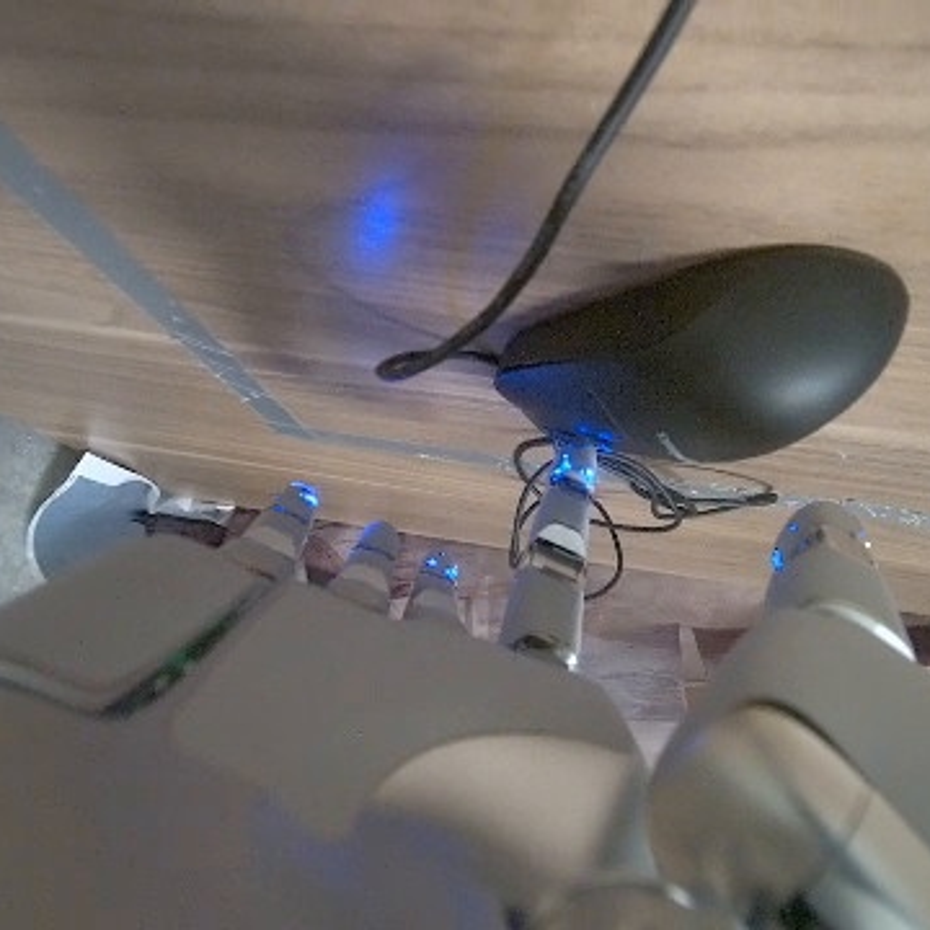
Input: How wide should I open the fingers to get around the black oval mouse?
A: 81mm
B: 48mm
Output: B
